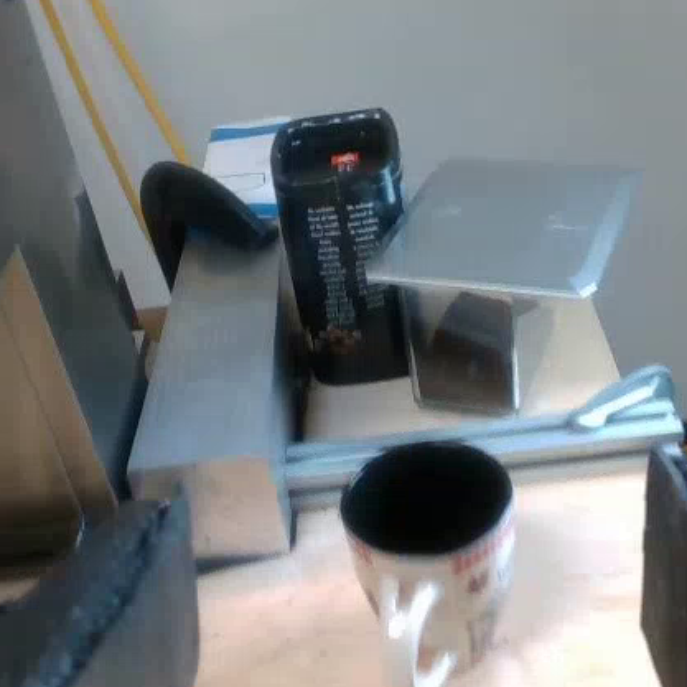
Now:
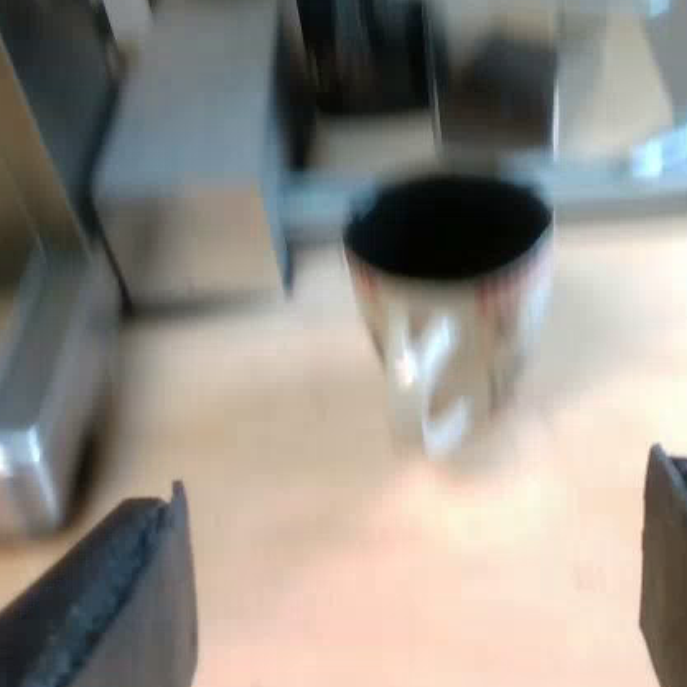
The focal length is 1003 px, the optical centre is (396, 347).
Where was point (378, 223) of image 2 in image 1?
[368, 495]
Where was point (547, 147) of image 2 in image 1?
[510, 405]
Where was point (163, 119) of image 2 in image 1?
[184, 401]
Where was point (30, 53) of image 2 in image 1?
[79, 364]
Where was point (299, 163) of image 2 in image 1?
[298, 424]
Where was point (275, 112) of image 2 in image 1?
[278, 388]
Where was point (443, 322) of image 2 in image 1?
[427, 585]
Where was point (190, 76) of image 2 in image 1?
[205, 360]
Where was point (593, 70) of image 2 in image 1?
[548, 329]
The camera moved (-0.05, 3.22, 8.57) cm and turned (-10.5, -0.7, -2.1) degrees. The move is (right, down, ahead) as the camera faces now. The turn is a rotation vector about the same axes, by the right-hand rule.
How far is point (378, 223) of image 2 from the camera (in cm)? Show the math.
In image 1: (368, 495)
Lens distortion: small
Without the rotation = (368, 495) rotated by (10.5, 0.7, 2.1) degrees = (379, 309)
Disparity in y = 309 − 223 = 86 px
Pixels from centre = 309 − 347 = -38 px
Depth = (focal length × move down − pixels from centre × move ahead) / disparity = (1003 × 3.22 − (-38) × 8.57) / 86 = (3229.66 − (-325.66)) / 86 = 3555.32 / 86 = 41.3 cm
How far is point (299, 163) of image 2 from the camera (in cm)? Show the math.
In image 1: (298, 424)
Lens distortion: small
Without the rotation = (298, 424) rotated by (10.5, 0.7, 2.1) degrees = (311, 236)
Disparity in y = 236 − 163 = 73 px
Pixels from centre = 236 − 347 = -111 px
Depth = (focal length × move down − pixels from centre × move ahead) / disparity = (1003 × 3.22 − (-111) × 8.57) / 73 = (3229.66 − (-951.27)) / 73 = 4180.93 / 73 = 57.3 cm
